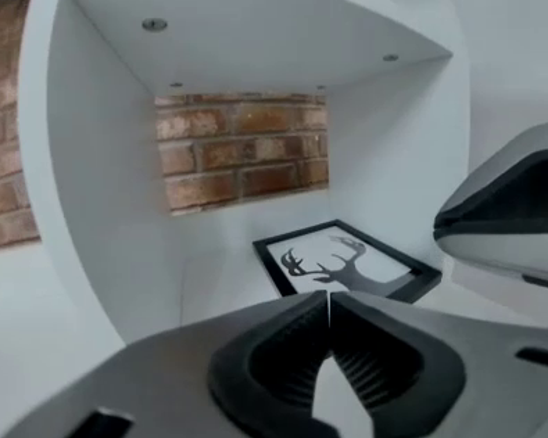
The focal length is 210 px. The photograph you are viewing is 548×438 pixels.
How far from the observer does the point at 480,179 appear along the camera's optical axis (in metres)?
0.081

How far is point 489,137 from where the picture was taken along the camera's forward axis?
23.2 cm

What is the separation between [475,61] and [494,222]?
39.9cm

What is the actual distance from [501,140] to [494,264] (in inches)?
14.17

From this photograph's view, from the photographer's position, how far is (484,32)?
155 millimetres

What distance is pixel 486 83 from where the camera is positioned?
7.79 inches

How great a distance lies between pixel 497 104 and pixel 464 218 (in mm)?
351

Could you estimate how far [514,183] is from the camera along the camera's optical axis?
6.4cm

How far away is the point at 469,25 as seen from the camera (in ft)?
0.566

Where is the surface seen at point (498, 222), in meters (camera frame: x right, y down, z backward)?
(0.107, 0.005, -0.065)

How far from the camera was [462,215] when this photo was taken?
0.087m

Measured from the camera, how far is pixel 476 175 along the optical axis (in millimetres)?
85

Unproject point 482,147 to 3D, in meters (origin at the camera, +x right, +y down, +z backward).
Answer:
(0.379, -0.128, -0.250)

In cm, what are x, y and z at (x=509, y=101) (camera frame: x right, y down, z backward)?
(38.1, -19.2, -17.2)

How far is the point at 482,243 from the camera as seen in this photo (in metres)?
0.071
